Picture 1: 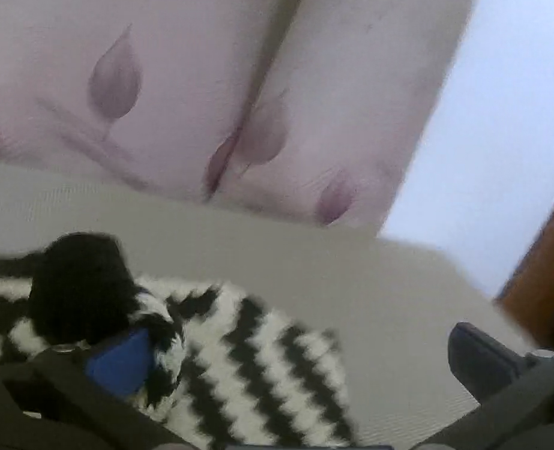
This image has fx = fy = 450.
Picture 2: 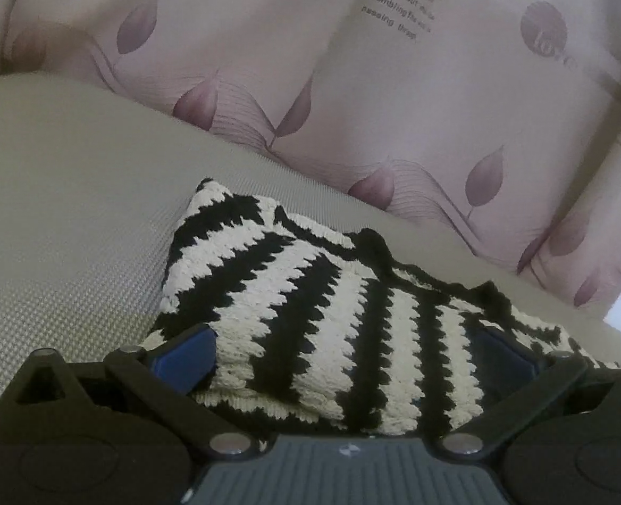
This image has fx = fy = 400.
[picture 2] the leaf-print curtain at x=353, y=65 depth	42.7 cm
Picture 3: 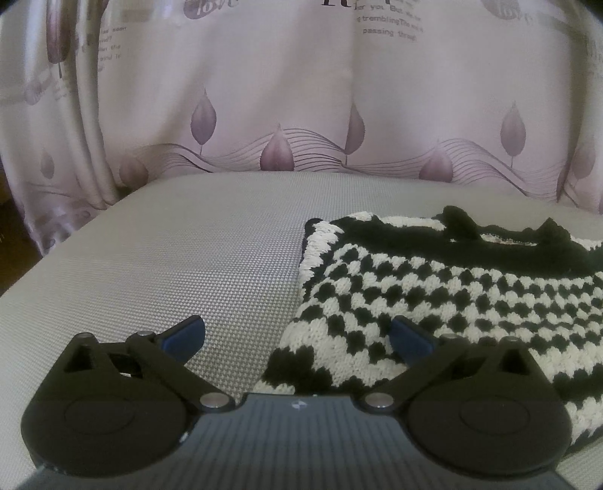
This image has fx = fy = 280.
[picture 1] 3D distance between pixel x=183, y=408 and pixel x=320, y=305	21.7 cm
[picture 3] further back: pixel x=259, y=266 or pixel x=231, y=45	pixel x=231, y=45
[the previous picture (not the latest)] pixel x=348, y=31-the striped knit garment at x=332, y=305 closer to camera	the striped knit garment at x=332, y=305
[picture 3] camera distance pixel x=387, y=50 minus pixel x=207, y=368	13.9 cm
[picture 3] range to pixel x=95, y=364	6.6 cm
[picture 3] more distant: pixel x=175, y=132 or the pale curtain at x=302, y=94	pixel x=175, y=132
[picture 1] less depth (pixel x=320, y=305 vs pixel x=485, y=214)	pixel x=320, y=305
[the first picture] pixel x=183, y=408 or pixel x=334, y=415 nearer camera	pixel x=183, y=408
